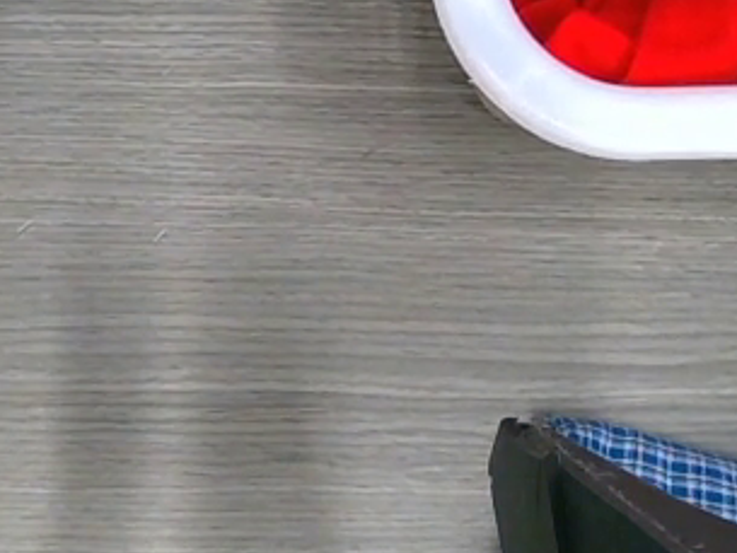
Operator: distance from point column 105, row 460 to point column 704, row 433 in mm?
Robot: 175 millimeters.
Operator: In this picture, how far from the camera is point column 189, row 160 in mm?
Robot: 277 millimeters.
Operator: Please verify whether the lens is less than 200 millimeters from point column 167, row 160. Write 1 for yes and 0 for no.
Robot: 0
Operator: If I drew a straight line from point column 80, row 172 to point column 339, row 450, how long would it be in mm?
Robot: 110 millimeters.
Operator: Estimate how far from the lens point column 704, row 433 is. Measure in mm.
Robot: 290 millimeters.
